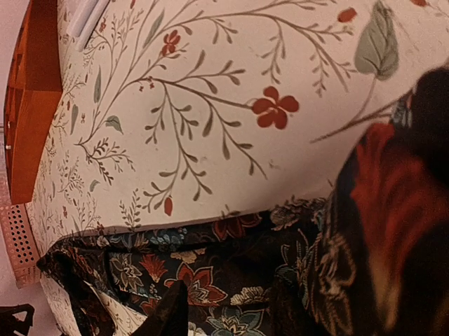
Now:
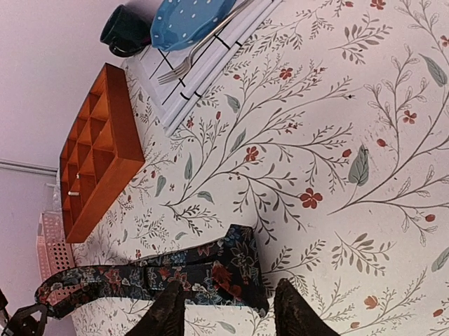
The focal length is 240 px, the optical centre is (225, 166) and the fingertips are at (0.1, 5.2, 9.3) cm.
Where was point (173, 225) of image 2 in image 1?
[86, 170]
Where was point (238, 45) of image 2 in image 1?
out of view
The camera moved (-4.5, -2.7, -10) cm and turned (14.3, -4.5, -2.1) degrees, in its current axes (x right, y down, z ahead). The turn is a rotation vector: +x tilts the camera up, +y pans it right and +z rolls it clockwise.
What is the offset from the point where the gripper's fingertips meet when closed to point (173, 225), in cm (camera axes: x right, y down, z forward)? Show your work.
Same point in image 1: (86, 170)
Lens distortion: too large to triangulate
Depth ≈ 29.6 cm
Right of the camera ≈ -6.7 cm
Down from the camera ≈ 7.5 cm
Offset = (right, down, depth) - fingertips = (-6.7, 7.5, 29.6) - (0.1, 5.2, 9.3) = (-6.8, 2.3, 20.3) cm
Is that point where the fingertips would close? no
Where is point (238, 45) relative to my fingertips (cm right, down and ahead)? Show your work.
Same point in image 1: out of view, so can't triangulate
Depth ≈ 26.4 cm
Right of the camera ≈ 1.5 cm
Down from the camera ≈ -14.6 cm
Offset = (right, down, depth) - fingertips = (1.5, -14.6, 26.4) - (0.1, 5.2, 9.3) = (1.4, -19.8, 17.1) cm
Is that point where the fingertips would close? no
